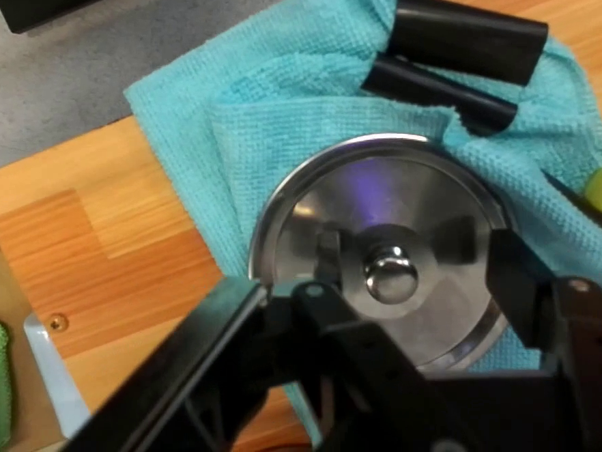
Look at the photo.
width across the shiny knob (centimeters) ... 1.8
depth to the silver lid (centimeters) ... 18.9
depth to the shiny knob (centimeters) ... 17.5
